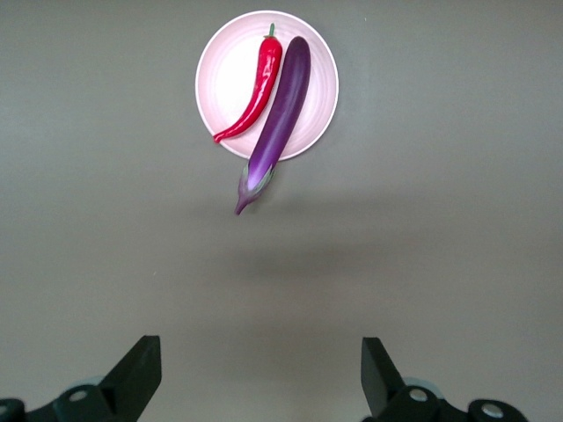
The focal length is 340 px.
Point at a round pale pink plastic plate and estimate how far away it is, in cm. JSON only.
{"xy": [225, 75], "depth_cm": 48.5}
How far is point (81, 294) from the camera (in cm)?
57.8
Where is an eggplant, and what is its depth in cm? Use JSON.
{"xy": [282, 118], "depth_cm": 44.1}
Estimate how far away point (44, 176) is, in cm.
53.7
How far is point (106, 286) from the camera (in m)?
0.572
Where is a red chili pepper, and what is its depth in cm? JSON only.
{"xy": [270, 47], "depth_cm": 45.0}
